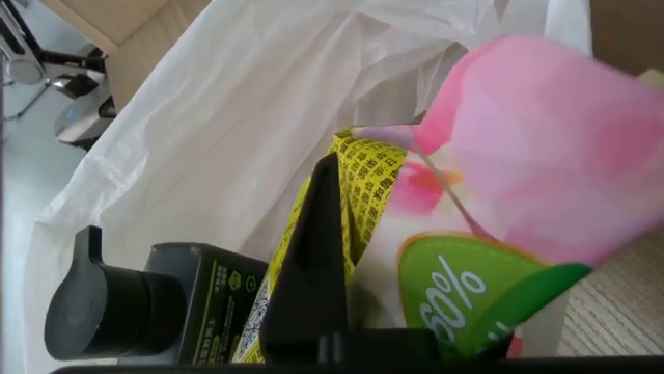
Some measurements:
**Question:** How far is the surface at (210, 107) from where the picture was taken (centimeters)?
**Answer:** 19.6 centimeters.

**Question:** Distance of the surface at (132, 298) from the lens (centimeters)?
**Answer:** 11.4 centimeters.

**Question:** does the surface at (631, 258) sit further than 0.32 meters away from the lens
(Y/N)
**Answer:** N.

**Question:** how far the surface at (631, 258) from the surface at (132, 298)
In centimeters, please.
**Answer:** 22.1 centimeters.

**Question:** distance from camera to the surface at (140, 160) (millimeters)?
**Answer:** 191 millimeters.

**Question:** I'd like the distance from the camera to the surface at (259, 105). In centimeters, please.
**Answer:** 20.9 centimeters.

